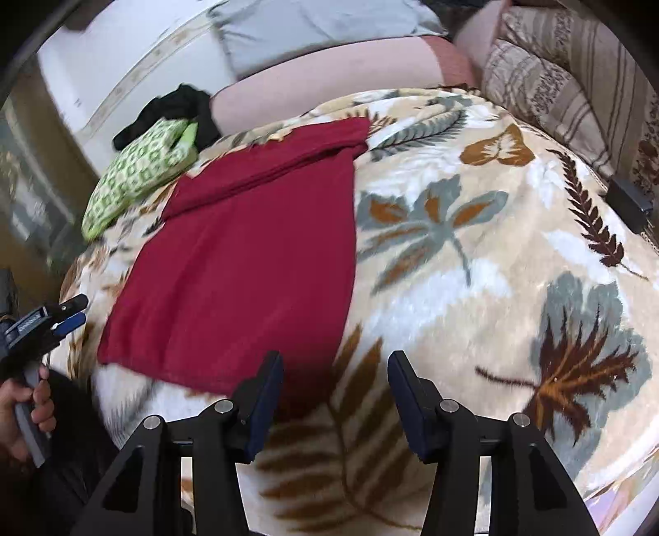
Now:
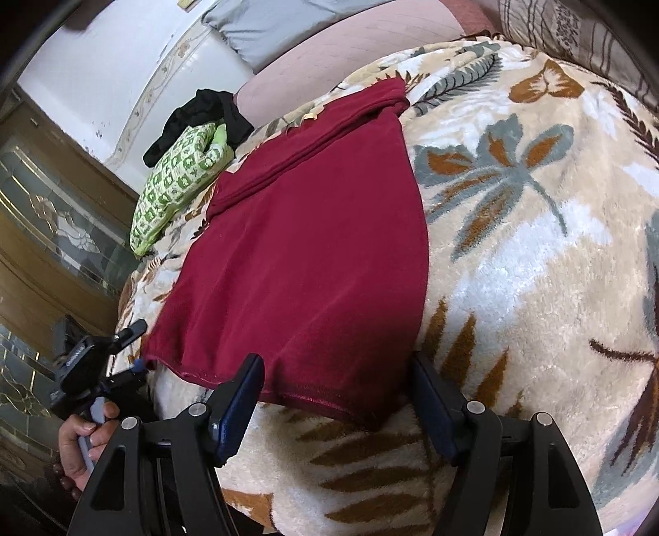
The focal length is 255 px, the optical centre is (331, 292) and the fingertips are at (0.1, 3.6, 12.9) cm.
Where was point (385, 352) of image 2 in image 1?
[310, 360]
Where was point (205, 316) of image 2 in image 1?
[155, 318]
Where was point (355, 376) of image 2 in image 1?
[287, 379]
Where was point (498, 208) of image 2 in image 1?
[417, 257]
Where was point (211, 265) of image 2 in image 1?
[164, 268]
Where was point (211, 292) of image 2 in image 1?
[163, 295]
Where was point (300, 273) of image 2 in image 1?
[246, 290]
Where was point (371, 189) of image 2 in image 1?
[315, 225]
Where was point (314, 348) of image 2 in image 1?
[251, 355]
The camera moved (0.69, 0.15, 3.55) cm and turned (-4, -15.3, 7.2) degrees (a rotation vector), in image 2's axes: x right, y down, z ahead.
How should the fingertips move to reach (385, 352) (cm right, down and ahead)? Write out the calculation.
Match in image 1: (310, 360)
Lens distortion: small
Corrected for the turn = (310, 360) rotated by (4, 15.3, -7.2) degrees = (386, 340)
Parallax in y = 340 - 352 = -12 px
Pixels from centre = 340 - 292 = 48 px
Depth = (focal length · move down - pixels from centre · move ahead) / parallax = (255 · 0.15 - 48 · 3.55) / (-12) = (38.25 - 170.4) / (-12) = -132.15 / (-12) = 11.0 cm
Right of the camera = (x - centre x) · depth / focal length = (385 - 331) · 11.0 / 255 = 2.3 cm
Down from the camera = (y - centre y) · depth / focal length = (352 - 292) · 11.0 / 255 = 2.6 cm
Offset = (right, down, depth) - fingertips = (2.3, 2.6, 11.0) - (0.1, 3.6, 12.9) = (2.2, -1.0, -1.9) cm
Between the fingers? maybe
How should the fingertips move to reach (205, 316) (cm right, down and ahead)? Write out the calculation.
Match in image 1: (155, 318)
Lens distortion: too large to triangulate
Depth by eye ≈ 21.9 cm
Right of the camera ≈ -12.0 cm
Down from the camera ≈ 2.3 cm
Offset = (right, down, depth) - fingertips = (-12.0, 2.3, 21.9) - (0.1, 3.6, 12.9) = (-12.1, -1.3, 9.0) cm
Between the fingers? no
